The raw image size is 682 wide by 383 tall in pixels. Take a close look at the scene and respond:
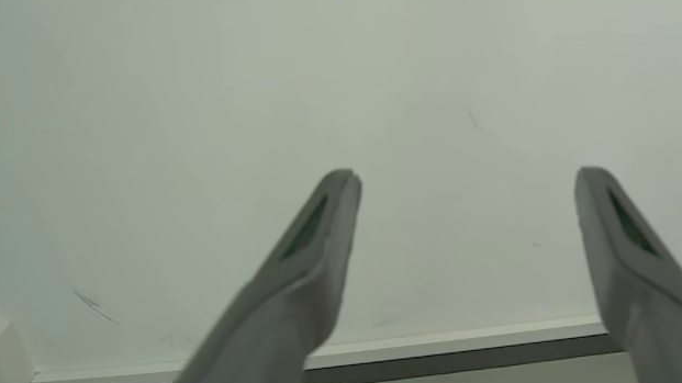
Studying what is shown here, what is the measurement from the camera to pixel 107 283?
0.712m

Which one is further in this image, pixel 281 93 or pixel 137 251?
pixel 137 251

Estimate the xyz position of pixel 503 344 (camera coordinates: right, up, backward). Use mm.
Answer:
(220, -208, -716)

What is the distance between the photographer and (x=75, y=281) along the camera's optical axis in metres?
0.713

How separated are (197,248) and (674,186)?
22.96 inches

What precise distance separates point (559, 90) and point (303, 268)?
1.762ft

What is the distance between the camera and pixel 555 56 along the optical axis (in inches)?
20.97

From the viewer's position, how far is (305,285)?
0.284ft

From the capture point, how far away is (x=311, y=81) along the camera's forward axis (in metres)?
0.571

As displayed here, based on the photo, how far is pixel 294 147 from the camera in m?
0.608

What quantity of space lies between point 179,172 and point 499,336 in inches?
17.70

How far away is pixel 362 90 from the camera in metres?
0.570

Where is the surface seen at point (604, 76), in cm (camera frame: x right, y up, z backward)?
(28.8, 12.6, -53.7)

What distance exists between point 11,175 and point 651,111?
71.3 cm

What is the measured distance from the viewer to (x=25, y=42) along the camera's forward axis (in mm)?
577

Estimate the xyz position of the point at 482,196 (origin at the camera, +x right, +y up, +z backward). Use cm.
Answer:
(16.8, -0.7, -62.1)

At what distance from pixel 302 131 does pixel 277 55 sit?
0.086 m

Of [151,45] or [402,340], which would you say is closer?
[151,45]

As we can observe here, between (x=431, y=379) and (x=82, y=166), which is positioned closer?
(x=82, y=166)

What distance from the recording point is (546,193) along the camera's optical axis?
61.3 centimetres

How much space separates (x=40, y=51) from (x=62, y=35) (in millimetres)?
29
